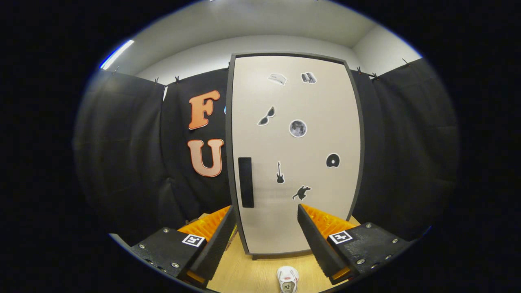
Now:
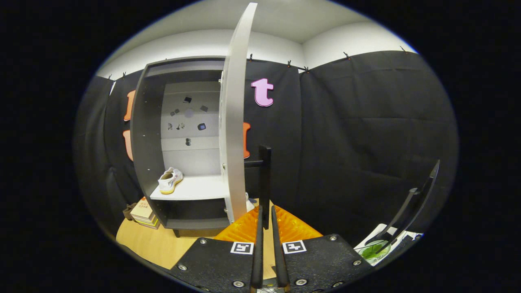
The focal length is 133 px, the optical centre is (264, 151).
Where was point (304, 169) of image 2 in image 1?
[384, 180]
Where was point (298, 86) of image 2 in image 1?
[375, 93]
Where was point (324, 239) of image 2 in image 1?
on the gripper
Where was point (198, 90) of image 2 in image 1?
hidden
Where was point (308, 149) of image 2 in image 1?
[389, 158]
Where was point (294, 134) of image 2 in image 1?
[378, 143]
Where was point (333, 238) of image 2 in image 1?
on the gripper
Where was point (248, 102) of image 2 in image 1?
hidden
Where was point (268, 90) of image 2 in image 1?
hidden
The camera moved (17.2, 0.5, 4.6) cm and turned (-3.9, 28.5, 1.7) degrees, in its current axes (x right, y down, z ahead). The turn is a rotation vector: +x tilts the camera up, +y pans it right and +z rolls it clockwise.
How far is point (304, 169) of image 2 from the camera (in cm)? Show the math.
Same point in image 1: (384, 180)
Lens distortion: too large to triangulate
Depth ~ 101.0 cm
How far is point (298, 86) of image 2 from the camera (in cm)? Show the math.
Same point in image 1: (375, 93)
Lens distortion: too large to triangulate
Depth ~ 91.0 cm
